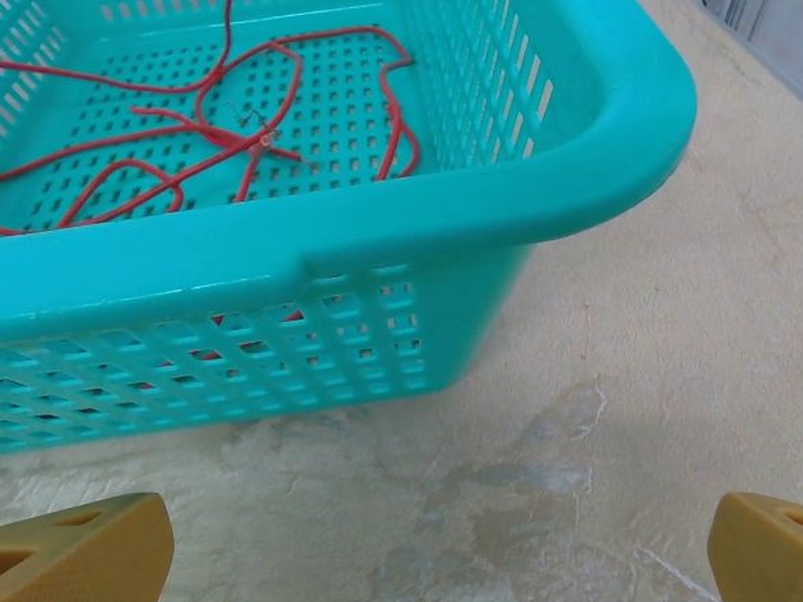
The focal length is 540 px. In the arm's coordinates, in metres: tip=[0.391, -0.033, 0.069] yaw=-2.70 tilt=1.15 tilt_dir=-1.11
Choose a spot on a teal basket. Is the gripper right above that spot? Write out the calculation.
Teal basket: pixel (578, 74)
Going straight down, the gripper lands at: (449, 595)
Offset right in the picture ≈ 0.027 m
Offset up in the picture ≈ 0.065 m
Picture right, in the arm's axes = (cos(yaw), sin(yaw)) = (cos(-2.70), sin(-2.70)) = (-0.904, -0.427)
Picture up, in the arm's axes = (-sin(yaw), cos(yaw)) = (0.427, -0.904)
Move = offset right * picture right + offset up * picture up = 0.027 * (-0.904, -0.427) + 0.065 * (0.427, -0.904) = (0.003, -0.070) m
New position = tip + move = (0.391, -0.033) + (0.003, -0.070) = (0.394, -0.103) m
Distance to move = sqrt(0.003^2 + (-0.070)^2) = 0.070 m
Lined up (within 0.02 m)? 0.070 >= 0.02, so no
